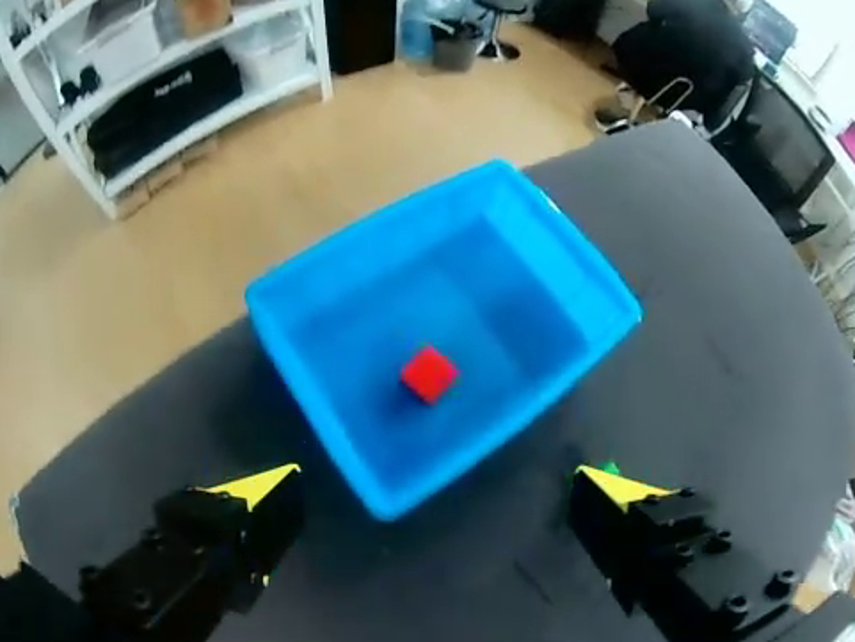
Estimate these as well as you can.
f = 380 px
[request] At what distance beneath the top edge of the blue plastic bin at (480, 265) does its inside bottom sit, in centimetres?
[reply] 7.1 cm
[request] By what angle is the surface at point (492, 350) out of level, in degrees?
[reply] 0 degrees
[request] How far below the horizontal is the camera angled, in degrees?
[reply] 67 degrees
